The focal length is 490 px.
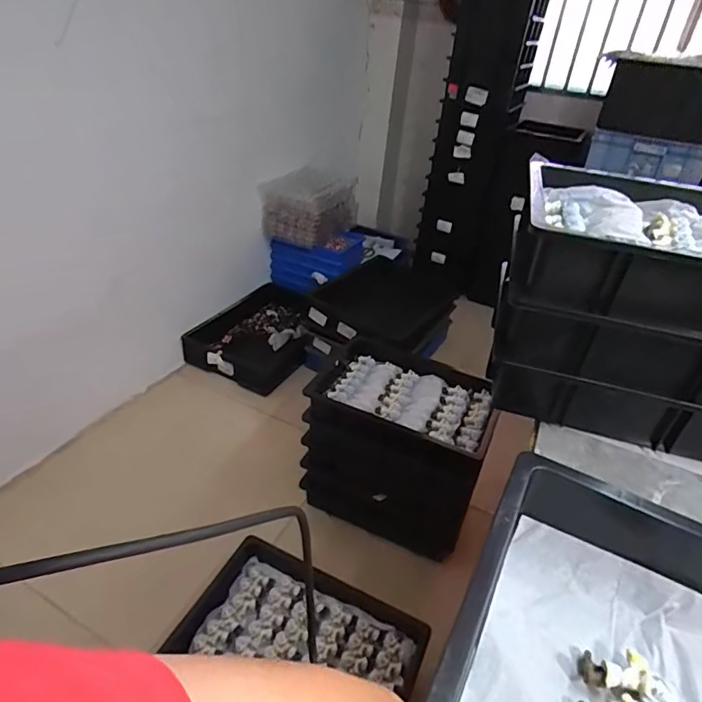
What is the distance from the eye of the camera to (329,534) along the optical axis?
1425 millimetres

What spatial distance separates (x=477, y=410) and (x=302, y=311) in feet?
5.93

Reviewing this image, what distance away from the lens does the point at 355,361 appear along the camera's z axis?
1499 mm

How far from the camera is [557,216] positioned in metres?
0.69

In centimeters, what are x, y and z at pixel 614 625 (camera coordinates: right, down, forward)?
(22.2, 23.2, 41.5)

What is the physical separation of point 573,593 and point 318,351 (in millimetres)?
1900

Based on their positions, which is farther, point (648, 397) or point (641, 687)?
point (648, 397)

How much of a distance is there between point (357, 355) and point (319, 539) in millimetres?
554

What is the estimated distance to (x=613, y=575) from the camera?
17.32 inches

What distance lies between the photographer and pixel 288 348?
2.48 meters

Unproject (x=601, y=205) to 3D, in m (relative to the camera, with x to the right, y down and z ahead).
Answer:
(0.369, -0.214, 0.723)

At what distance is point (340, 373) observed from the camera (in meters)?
1.44

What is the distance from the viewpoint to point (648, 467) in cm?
58.9

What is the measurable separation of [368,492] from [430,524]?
17.8cm

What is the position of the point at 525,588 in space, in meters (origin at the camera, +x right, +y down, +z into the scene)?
(0.155, 0.211, 0.436)

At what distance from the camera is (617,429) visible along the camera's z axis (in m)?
0.60

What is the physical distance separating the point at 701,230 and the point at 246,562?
109.4cm

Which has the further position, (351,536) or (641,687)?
(351,536)

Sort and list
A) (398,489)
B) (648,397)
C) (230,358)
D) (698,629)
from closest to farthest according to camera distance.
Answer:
(698,629) < (648,397) < (398,489) < (230,358)

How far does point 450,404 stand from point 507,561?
2.850 feet

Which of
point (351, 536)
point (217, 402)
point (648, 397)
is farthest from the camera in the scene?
point (217, 402)

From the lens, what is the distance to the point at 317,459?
4.572 ft

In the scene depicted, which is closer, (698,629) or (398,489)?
(698,629)
